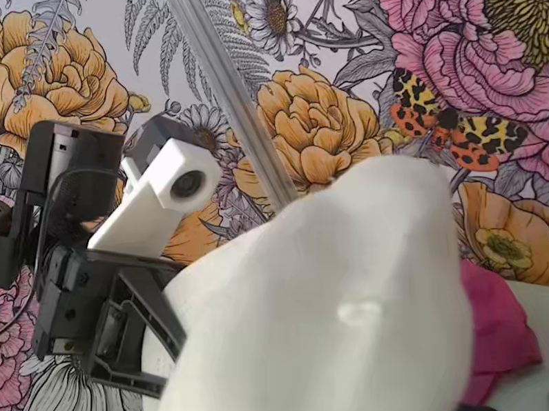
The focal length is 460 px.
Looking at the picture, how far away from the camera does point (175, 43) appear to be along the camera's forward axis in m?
0.814

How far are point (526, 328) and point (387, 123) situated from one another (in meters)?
0.274

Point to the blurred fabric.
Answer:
(300, 379)

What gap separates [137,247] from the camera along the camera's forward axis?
26.5 centimetres

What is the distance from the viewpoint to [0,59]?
64.4 cm

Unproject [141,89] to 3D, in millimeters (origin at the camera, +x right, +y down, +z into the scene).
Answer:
(-230, -189, 779)

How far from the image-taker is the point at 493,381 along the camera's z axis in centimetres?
56.7

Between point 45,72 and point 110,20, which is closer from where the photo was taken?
point 45,72

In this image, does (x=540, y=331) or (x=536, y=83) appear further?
(x=540, y=331)

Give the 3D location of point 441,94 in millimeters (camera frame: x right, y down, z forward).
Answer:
(180, -121, 632)

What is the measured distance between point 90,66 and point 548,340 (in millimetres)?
685

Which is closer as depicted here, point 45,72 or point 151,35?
point 45,72

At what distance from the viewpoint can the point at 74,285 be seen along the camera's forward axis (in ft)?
0.784

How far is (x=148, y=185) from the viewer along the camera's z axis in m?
0.249

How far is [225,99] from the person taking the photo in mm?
864

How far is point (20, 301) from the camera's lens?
26.20 inches

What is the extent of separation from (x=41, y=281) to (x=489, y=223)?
0.582 meters

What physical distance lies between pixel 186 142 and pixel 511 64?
425 millimetres
